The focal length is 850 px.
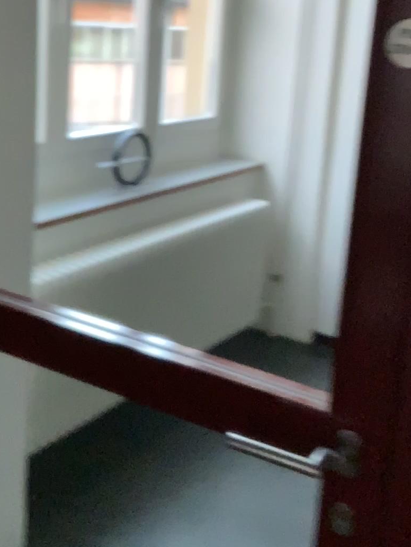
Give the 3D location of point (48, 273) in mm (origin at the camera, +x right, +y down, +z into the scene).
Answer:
(-515, -2, 2818)

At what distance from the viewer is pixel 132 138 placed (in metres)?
3.59

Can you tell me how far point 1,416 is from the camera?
2.43m

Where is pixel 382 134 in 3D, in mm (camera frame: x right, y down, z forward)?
(225, -177, 1077)

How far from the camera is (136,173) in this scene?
3.65 meters

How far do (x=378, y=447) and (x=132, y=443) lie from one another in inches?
83.7

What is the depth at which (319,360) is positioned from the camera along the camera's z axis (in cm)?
393

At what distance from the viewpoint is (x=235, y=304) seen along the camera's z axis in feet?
12.7

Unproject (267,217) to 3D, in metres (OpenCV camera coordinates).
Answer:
(0.30, -0.27, 4.20)

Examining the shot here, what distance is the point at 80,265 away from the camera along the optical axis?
2976 millimetres

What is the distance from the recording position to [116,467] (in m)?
3.07

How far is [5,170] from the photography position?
2.17 meters

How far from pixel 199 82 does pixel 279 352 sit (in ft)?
4.37

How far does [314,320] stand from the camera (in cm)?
410
